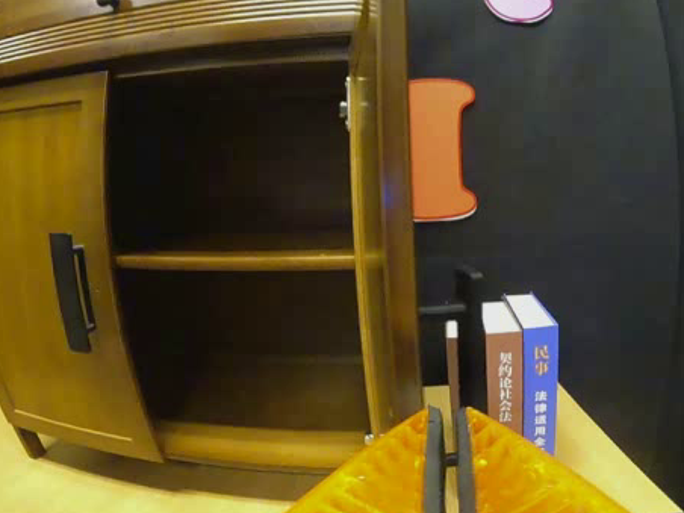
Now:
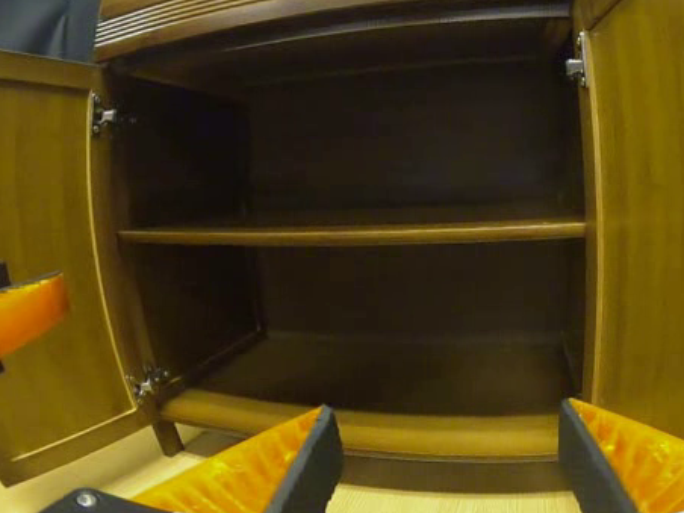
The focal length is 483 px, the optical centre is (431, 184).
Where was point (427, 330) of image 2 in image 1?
[260, 347]
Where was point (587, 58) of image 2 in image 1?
[351, 102]
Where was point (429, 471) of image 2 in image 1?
[256, 480]
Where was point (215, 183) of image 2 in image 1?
hidden
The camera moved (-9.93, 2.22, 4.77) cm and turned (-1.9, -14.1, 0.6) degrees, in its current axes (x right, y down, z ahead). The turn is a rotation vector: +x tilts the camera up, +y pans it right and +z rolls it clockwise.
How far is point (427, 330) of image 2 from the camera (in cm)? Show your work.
In image 1: (260, 347)
Lens distortion: too large to triangulate
Depth ~ 83.8 cm
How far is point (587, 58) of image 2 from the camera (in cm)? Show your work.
In image 1: (351, 102)
Lens distortion: too large to triangulate
Depth ~ 38.3 cm
